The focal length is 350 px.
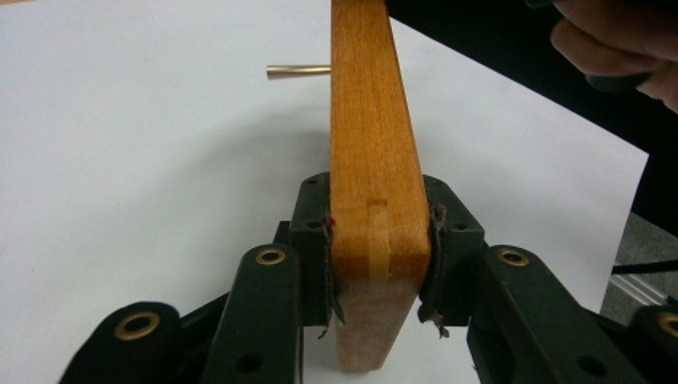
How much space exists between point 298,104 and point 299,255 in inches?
9.02

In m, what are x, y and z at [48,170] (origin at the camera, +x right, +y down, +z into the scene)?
(-0.170, -0.013, 0.202)

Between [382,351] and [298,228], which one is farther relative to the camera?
[382,351]

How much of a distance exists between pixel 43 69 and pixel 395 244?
1.033 ft

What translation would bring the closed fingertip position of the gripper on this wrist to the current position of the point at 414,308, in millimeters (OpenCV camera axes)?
(31, 55, 73)

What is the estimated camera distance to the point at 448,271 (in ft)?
0.254

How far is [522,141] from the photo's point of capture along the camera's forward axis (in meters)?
0.310

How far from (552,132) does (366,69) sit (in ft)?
0.994

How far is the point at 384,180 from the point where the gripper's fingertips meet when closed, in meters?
0.038

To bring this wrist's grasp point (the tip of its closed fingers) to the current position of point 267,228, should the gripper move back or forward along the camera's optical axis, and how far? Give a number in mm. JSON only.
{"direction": "forward", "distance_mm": 91}

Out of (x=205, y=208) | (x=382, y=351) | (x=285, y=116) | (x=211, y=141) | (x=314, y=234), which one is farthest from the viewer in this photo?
(x=285, y=116)

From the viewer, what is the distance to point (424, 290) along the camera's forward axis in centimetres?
7.9

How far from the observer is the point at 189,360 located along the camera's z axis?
0.061 meters

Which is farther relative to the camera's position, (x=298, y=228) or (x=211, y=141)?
(x=211, y=141)

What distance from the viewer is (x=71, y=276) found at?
0.166 metres

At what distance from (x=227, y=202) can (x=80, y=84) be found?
0.156 metres

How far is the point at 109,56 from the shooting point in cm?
28.1

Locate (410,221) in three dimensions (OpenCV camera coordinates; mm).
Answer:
(15, 6, 72)

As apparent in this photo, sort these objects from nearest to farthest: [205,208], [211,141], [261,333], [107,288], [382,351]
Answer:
[261,333] < [382,351] < [107,288] < [205,208] < [211,141]

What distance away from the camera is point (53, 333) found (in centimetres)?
14.9

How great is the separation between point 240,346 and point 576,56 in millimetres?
172

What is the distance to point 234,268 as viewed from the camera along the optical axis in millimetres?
184

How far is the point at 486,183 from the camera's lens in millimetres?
265

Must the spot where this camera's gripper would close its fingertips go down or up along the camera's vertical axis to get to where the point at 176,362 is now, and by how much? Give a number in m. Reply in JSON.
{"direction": "down", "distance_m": 0.020}

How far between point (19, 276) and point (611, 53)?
0.277m

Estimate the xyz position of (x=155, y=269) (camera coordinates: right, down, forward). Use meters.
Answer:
(-0.093, 0.039, 0.176)

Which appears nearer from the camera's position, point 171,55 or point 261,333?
point 261,333
